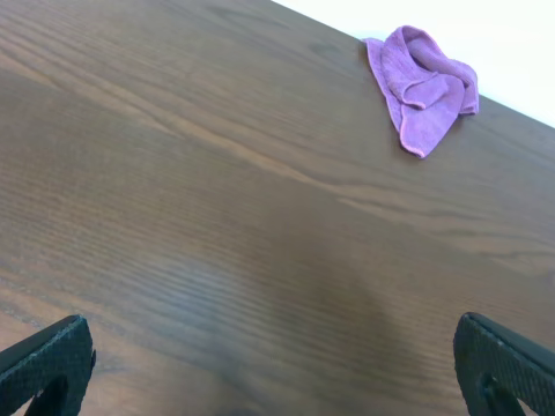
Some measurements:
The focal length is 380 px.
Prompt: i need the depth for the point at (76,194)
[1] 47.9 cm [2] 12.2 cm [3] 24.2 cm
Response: 3

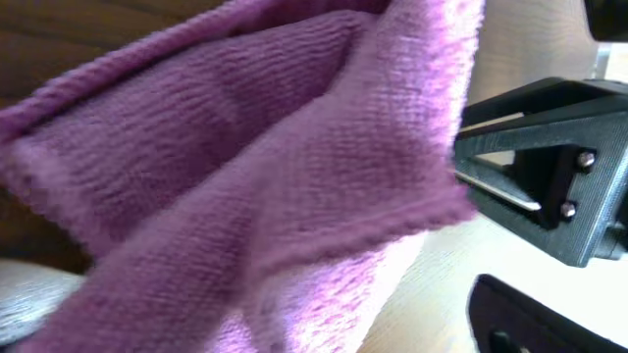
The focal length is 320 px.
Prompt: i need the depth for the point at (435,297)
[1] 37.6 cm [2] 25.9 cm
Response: 2

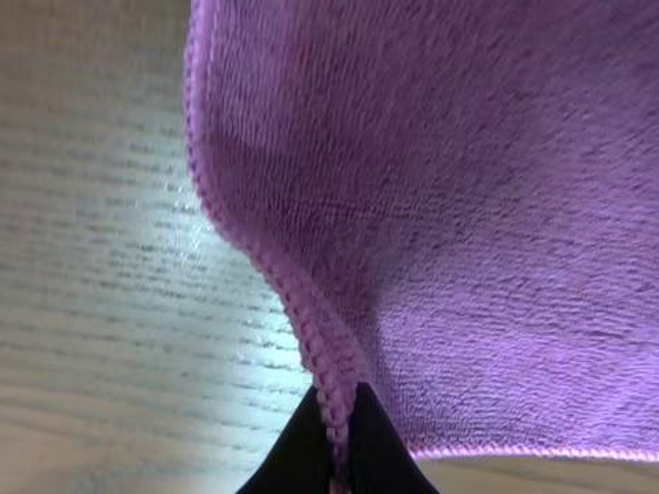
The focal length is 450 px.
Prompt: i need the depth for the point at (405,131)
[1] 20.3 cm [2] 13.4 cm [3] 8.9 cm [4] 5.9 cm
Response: 3

